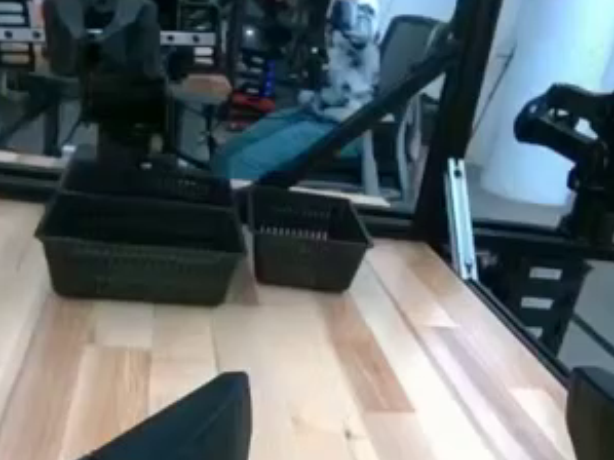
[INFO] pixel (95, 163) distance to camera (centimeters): 69
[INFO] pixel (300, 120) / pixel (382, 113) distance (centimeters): 174
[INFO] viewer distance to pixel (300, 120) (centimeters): 250
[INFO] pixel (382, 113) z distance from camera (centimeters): 78
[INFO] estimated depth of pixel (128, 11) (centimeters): 54
